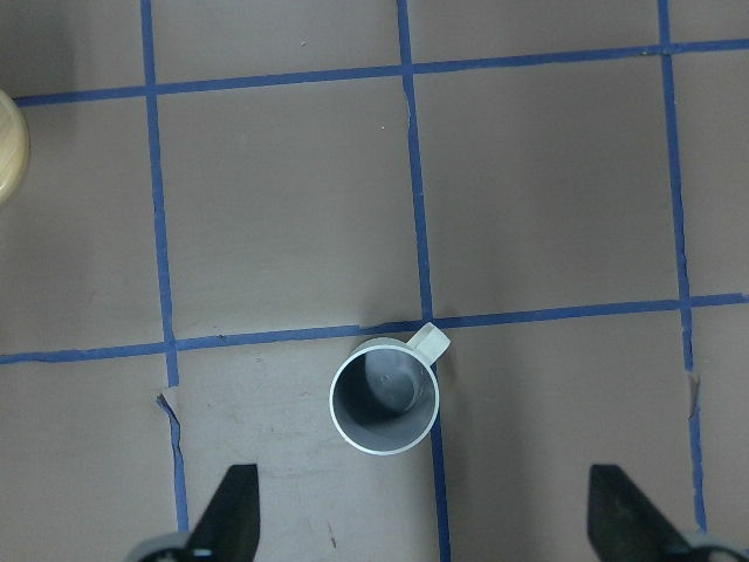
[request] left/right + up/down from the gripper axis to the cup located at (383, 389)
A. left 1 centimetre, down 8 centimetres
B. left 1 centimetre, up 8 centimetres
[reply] A. left 1 centimetre, down 8 centimetres
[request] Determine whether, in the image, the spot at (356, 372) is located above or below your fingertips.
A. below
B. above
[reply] B. above
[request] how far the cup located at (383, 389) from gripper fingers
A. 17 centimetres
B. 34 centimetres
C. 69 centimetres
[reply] B. 34 centimetres
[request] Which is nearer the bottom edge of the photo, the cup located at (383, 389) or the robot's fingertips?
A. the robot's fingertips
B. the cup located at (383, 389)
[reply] A. the robot's fingertips
